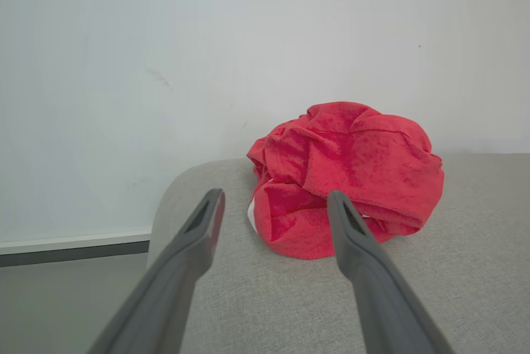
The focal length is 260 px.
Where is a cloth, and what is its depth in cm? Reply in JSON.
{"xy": [350, 149], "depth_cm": 25.1}
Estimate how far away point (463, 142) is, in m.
0.760
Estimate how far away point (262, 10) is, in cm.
44.2
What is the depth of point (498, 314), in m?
0.223
